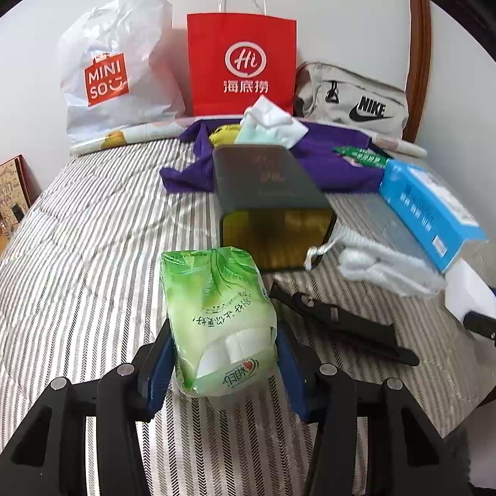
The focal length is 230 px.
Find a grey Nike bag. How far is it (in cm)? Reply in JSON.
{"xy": [330, 94], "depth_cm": 39.3}
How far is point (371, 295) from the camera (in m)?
0.17
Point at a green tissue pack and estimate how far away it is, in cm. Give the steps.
Position in the image: (222, 316)
Edge pixels: (171, 327), (275, 311)
Span in the image = √((275 − 171)² + (327 − 311)²) = 105 px
Physical span ≈ 4.9 cm
Depth = focal length × physical span ÷ span in the image = 230 × 4.9 ÷ 105 = 10.7 cm
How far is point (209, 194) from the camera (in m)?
0.26
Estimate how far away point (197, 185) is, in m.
0.26
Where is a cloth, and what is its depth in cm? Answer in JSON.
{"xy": [328, 169], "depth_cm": 24.7}
